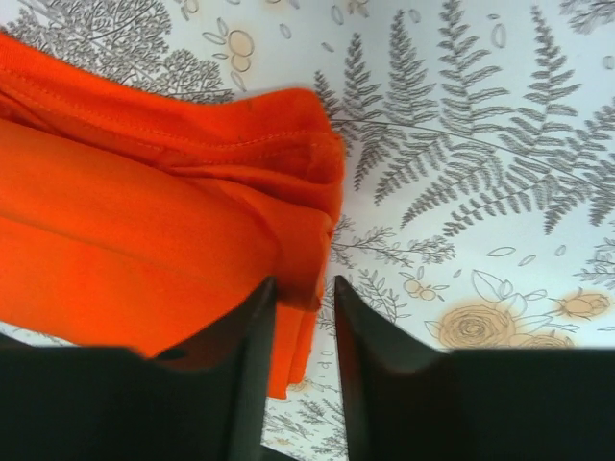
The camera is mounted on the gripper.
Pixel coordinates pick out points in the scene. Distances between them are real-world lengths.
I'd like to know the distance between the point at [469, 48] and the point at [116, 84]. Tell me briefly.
Looks like 157 mm.
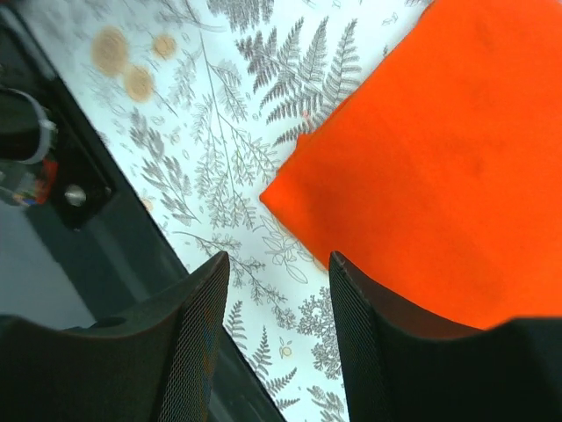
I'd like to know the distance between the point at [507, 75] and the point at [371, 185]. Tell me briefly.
Looks like 95 mm.
